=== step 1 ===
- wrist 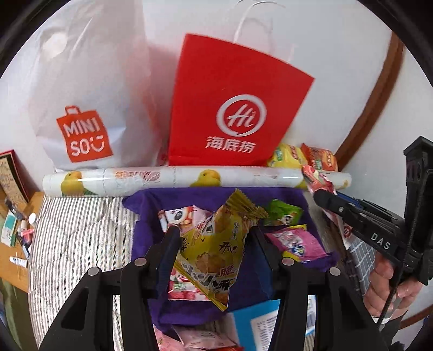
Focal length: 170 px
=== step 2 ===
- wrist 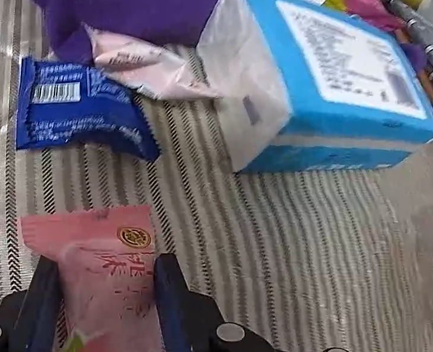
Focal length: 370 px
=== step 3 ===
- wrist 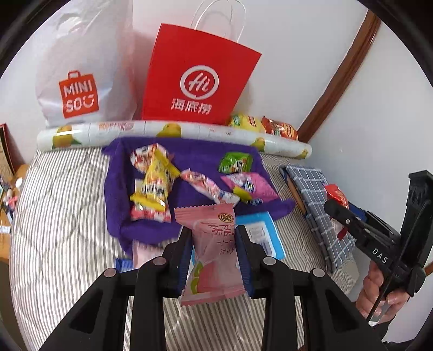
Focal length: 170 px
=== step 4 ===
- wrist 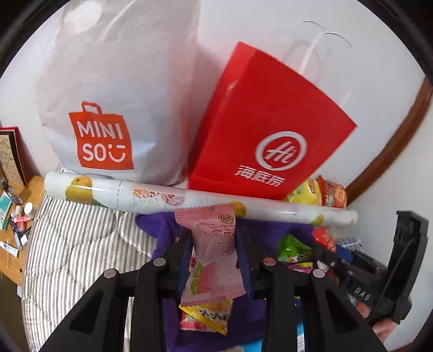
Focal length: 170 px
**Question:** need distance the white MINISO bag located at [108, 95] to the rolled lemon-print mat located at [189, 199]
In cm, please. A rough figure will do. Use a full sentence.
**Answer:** The segment joining the white MINISO bag located at [108, 95] and the rolled lemon-print mat located at [189, 199] has a length of 18 cm.

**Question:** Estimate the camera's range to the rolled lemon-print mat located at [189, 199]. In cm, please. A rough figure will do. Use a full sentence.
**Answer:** The camera sees the rolled lemon-print mat located at [189, 199] at a depth of 24 cm.

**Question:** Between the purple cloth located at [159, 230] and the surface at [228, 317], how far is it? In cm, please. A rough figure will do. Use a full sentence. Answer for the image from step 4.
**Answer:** The vector from the surface at [228, 317] to the purple cloth located at [159, 230] has a length of 15 cm.

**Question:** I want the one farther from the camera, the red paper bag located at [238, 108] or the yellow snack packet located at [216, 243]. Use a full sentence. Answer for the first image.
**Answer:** Of the red paper bag located at [238, 108] and the yellow snack packet located at [216, 243], the one sitting further away is the red paper bag.

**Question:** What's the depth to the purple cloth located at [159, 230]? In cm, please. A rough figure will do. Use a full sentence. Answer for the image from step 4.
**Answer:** The distance from the camera to the purple cloth located at [159, 230] is 23 cm.

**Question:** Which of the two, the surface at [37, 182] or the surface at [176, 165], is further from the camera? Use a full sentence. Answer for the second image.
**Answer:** From the camera's viewpoint, the farther of the surface at [37, 182] and the surface at [176, 165] is the surface at [176, 165].

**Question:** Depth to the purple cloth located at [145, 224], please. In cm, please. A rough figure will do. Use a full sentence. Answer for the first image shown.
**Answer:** The camera depth at the purple cloth located at [145, 224] is 22 cm.

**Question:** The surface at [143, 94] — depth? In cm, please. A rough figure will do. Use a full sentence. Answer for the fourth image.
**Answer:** The surface at [143, 94] has a depth from the camera of 13 cm.

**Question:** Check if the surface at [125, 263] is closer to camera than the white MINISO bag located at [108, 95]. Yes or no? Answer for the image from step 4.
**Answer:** No

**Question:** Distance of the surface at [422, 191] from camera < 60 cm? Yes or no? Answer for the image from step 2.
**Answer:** Yes

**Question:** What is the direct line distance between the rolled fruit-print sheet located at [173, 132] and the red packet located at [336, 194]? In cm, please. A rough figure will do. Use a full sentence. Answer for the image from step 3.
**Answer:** The vector from the rolled fruit-print sheet located at [173, 132] to the red packet located at [336, 194] has a length of 32 cm.

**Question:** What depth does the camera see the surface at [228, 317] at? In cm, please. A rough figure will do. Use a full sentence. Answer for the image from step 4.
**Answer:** By my estimate, the surface at [228, 317] is 16 cm from the camera.

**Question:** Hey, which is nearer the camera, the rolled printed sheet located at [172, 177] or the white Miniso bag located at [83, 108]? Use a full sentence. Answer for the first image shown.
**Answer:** Of the rolled printed sheet located at [172, 177] and the white Miniso bag located at [83, 108], the shallower in depth is the white Miniso bag.

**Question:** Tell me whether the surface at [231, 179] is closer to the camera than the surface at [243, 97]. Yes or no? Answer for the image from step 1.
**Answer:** No

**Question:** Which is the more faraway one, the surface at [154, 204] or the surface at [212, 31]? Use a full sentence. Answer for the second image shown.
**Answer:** From the camera's viewpoint, the farther of the surface at [154, 204] and the surface at [212, 31] is the surface at [212, 31].

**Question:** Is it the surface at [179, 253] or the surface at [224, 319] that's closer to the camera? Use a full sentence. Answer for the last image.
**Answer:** The surface at [179, 253] and the surface at [224, 319] differ in depth, and the closer of them is the surface at [179, 253].

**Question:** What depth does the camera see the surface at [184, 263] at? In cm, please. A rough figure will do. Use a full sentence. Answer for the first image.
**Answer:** The camera's distance to the surface at [184, 263] comes out to 11 cm.

